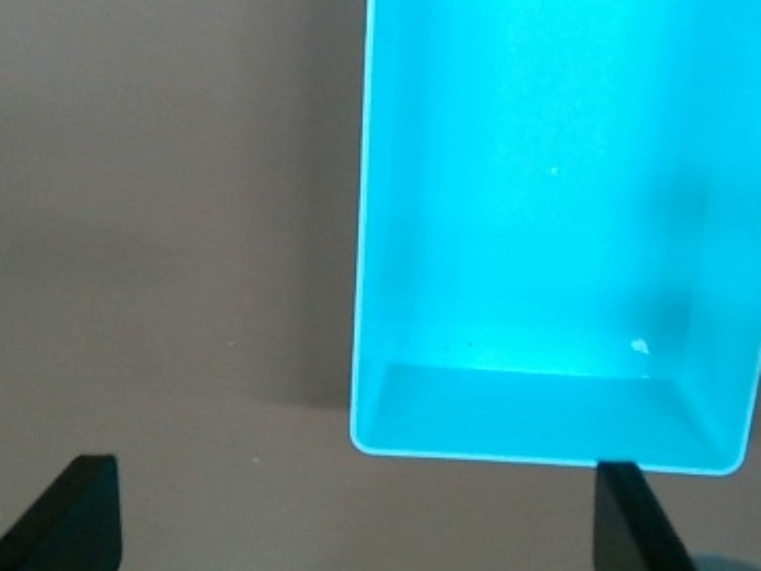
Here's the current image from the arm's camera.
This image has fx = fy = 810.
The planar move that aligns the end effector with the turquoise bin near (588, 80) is 127 millimeters right and 84 millimeters up.
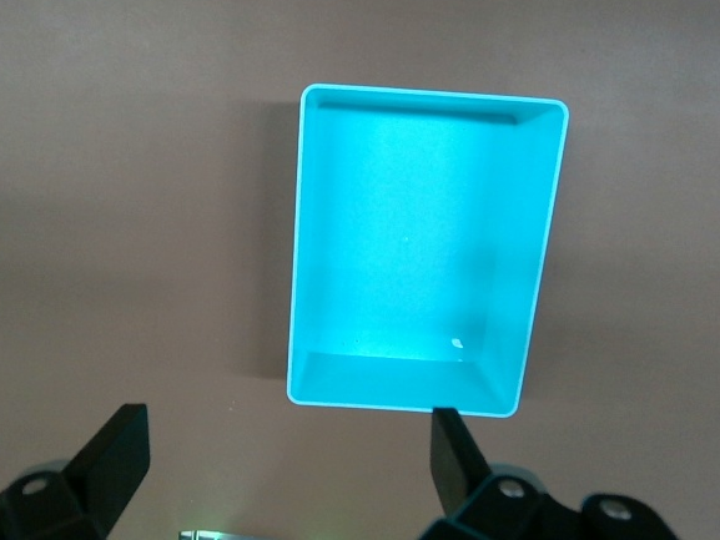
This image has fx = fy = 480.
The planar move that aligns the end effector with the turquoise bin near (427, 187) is 129 millimeters right and 77 millimeters up.
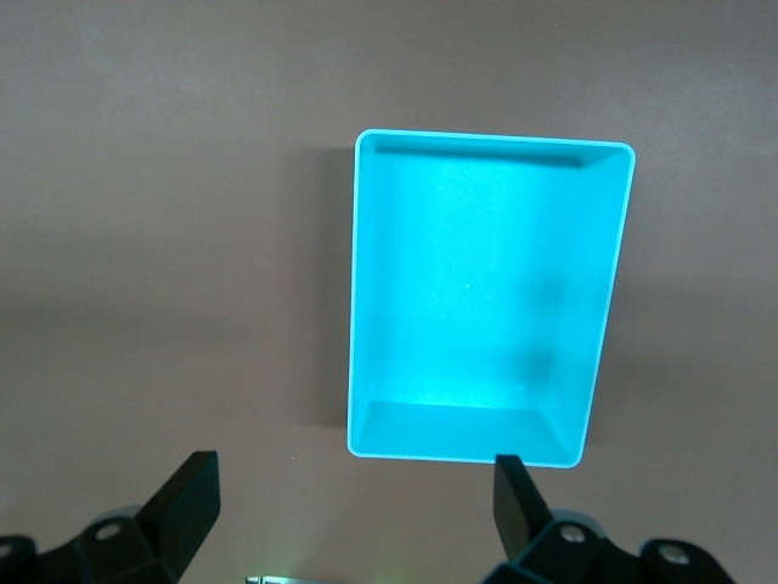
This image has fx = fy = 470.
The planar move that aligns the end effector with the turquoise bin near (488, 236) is 121 millimeters right and 81 millimeters up.
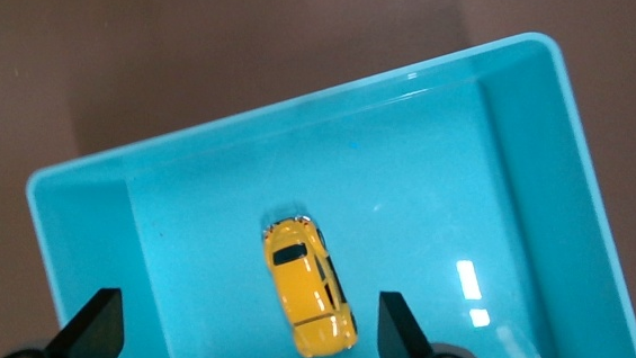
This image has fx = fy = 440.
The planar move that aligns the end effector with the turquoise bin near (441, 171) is 132 millimeters right and 18 millimeters up.
